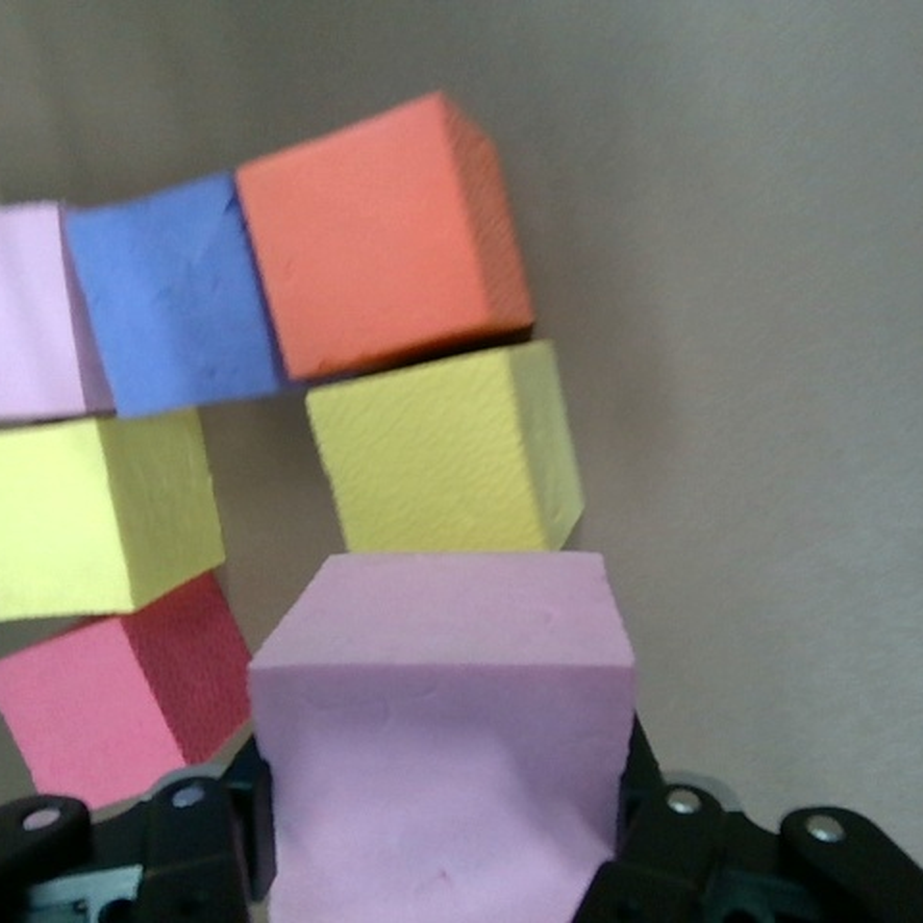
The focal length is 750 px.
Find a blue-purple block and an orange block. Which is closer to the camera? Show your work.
Blue-purple block: at (175, 293), depth ≈ 21.8 cm
Orange block: at (379, 233), depth ≈ 19.7 cm
Compare the depths: 19.7 < 21.8
Answer: orange block
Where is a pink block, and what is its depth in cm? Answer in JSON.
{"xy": [443, 741], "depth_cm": 12.5}
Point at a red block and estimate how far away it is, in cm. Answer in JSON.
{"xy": [112, 697], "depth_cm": 25.0}
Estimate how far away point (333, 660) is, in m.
0.125
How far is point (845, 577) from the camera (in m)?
0.241
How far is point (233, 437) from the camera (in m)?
0.289
